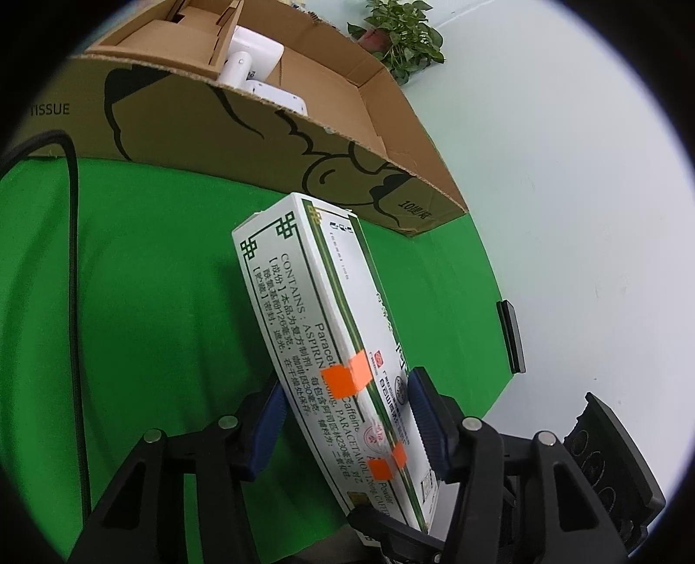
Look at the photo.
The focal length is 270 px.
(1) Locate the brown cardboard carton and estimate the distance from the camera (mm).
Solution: 356,143, 144 mm
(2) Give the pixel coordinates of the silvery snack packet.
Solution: Silvery snack packet not found
